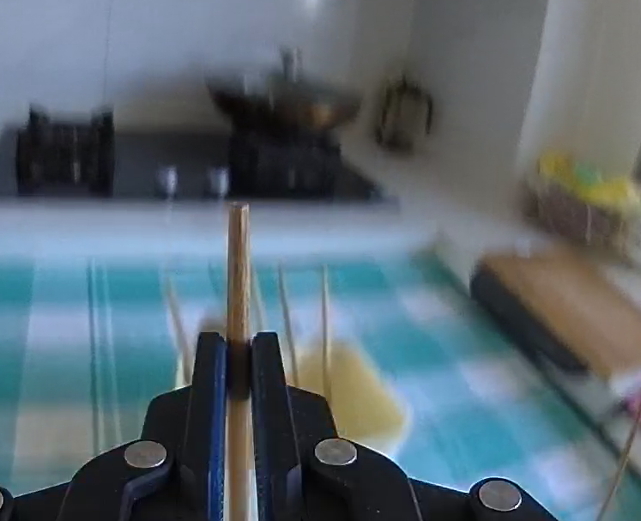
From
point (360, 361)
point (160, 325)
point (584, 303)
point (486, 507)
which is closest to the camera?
point (486, 507)

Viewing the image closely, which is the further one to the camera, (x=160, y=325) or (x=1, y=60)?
(x=1, y=60)

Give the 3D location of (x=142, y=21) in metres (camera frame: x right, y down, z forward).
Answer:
(-0.400, -0.550, 1.083)

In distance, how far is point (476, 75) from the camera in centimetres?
113.0

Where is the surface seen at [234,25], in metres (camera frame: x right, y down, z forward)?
(-0.194, -0.563, 1.173)

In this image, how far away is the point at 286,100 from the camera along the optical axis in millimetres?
894

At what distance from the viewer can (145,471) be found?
2.87 inches

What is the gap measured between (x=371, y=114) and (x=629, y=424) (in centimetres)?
109.2

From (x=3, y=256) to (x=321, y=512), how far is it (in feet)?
2.397

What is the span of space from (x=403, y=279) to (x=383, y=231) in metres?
0.089

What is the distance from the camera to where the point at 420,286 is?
0.857 m

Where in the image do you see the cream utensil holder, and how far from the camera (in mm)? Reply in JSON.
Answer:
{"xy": [349, 393], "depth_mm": 450}

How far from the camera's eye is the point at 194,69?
1189mm

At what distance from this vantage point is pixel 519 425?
0.598 meters

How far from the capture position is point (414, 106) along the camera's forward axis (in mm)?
1296

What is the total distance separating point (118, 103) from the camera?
1.157 meters

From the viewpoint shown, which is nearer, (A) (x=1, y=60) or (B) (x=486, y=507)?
(B) (x=486, y=507)

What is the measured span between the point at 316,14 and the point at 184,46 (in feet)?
1.127
